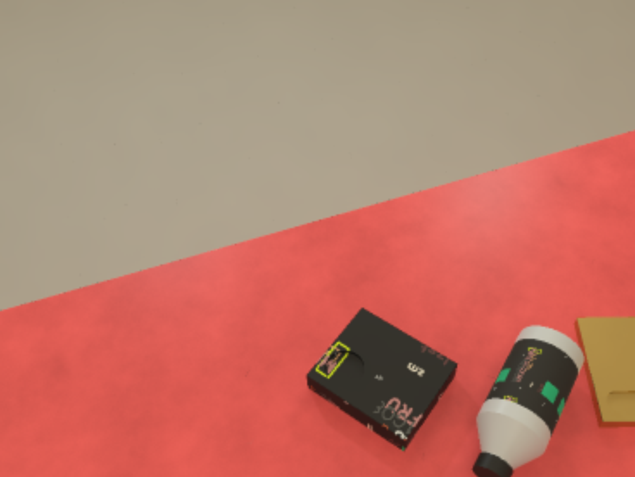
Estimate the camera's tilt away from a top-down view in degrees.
about 38 degrees
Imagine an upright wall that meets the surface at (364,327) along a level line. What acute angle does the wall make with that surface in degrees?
about 90 degrees
